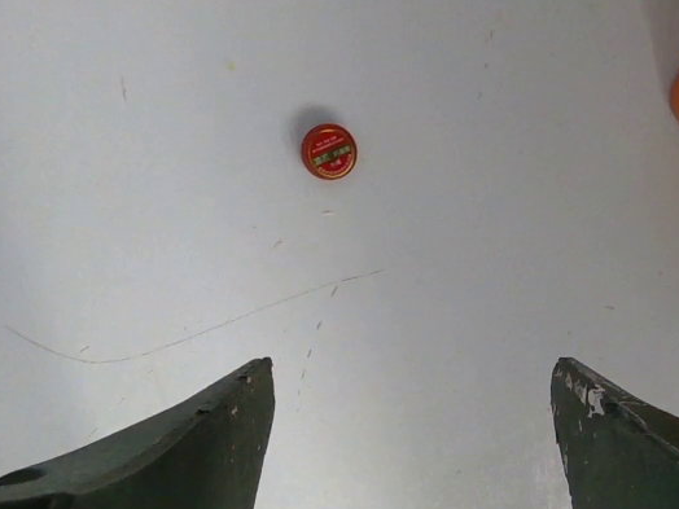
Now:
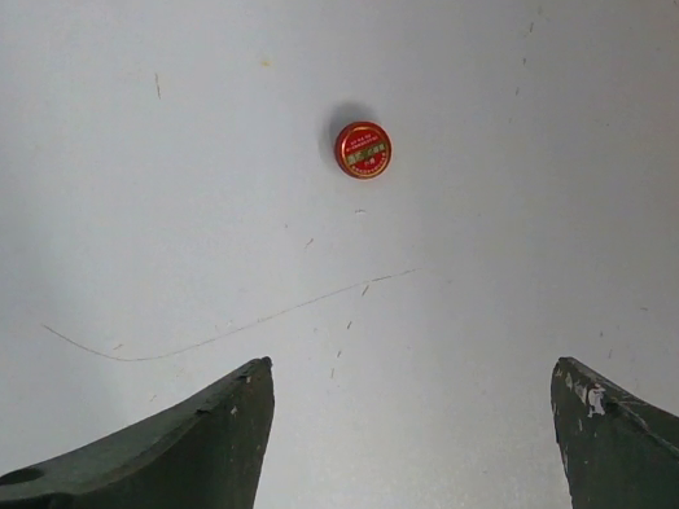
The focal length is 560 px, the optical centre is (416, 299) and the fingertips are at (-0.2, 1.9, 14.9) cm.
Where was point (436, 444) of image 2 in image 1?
[408, 444]
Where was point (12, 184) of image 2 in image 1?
out of view
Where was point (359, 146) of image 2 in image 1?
[324, 148]
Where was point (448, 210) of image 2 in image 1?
[415, 211]
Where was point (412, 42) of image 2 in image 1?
[375, 46]
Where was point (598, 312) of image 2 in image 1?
[565, 311]
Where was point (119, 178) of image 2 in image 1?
[85, 179]
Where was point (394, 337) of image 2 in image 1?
[364, 337]
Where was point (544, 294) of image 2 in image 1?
[512, 293]
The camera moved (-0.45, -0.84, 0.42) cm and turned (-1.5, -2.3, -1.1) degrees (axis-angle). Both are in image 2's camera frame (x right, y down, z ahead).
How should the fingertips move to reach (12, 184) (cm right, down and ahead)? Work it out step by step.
In image 1: out of view, so can't triangulate
Depth by eye ~ 21.2 cm
Right of the camera ~ -15.5 cm
Down from the camera ~ -4.4 cm
From the fingertips = (right, down, depth) - fingertips = (-15.5, -4.4, 21.2) - (-0.2, 1.9, 14.9) = (-15.3, -6.3, 6.3) cm
Is that point where the fingertips would close? no
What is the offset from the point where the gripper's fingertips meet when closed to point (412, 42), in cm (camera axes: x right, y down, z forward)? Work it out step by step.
In image 1: (375, 46)
Lens distortion: small
Without the rotation = (375, 46) rotated by (1.5, 2.3, 1.1) degrees = (402, 28)
Parallax in y = 28 - 42 = -14 px
Pixels from centre = 28 - 299 = -271 px
Depth = (focal length * move down - pixels from centre * move ahead) / parallax = (560 * (-0.84) - (-271) * 0.42) / (-14) = (-470.4 - (-113.82)) / (-14) = -356.58 / (-14) = 25.5 cm
Right of the camera = (x - centre x) * depth / focal length = (412 - 416) * 25.5 / 560 = -0.2 cm
Down from the camera = (y - centre y) * depth / focal length = (42 - 299) * 25.5 / 560 = -11.7 cm
From the fingertips = (right, down, depth) - fingertips = (-0.2, -11.7, 25.5) - (-0.2, 1.9, 14.9) = (0.0, -13.6, 10.6) cm
Is that point where the fingertips would close? no
